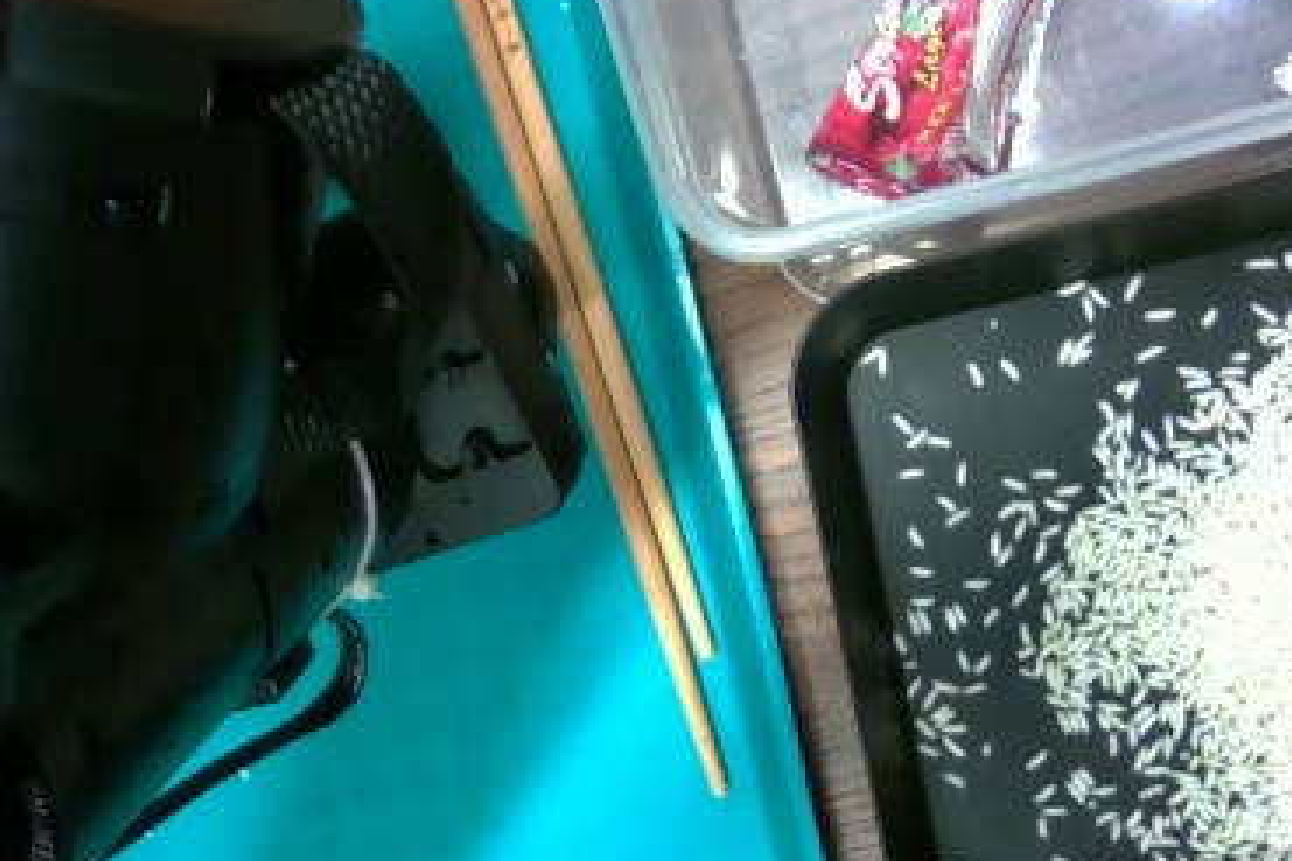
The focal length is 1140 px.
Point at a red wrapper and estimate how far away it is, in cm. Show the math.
Pixel: (901, 145)
Edge pixels: (859, 61), (1009, 97)
Size in pixels = √((1009 - 859)² + (97 - 61)²) = 154 px
True size ≈ 3.5 cm
Depth = focal length · true size / size in pixels = 1140 · 3.5 / 154 = 25.9 cm
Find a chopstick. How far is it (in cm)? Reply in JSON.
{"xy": [502, 57], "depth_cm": 29.7}
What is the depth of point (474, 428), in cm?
21.3
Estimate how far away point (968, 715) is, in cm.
29.4
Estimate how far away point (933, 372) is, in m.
0.283
